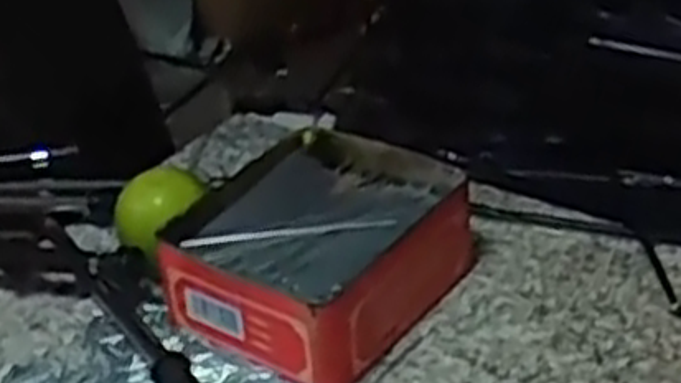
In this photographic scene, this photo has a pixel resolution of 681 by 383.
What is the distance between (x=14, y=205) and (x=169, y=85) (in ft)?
0.494

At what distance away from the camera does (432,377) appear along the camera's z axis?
49.0cm

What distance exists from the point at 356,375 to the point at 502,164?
0.207 meters

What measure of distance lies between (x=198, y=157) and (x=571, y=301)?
0.249 meters

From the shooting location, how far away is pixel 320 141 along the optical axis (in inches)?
22.85

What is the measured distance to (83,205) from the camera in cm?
60.9

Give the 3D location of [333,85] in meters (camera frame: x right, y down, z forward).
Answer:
(-0.005, -0.072, 0.783)

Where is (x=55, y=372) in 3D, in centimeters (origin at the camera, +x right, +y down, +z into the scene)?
(-12.7, 8.0, 50.7)

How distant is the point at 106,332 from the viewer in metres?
0.530

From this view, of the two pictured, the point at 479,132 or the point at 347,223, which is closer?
the point at 347,223

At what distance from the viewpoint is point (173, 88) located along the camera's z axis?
730 mm

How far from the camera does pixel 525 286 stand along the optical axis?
54.1 cm

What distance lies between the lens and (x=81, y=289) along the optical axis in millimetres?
555

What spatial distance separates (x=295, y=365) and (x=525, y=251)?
0.146 meters

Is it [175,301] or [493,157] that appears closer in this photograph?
[175,301]

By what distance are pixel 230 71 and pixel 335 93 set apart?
0.365ft

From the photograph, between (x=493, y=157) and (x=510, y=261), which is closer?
(x=510, y=261)

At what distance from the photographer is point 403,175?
0.562 m

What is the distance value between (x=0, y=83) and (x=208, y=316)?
261mm

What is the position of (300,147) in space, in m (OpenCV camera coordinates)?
(-0.020, -0.022, 0.580)

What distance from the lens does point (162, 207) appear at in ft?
1.778
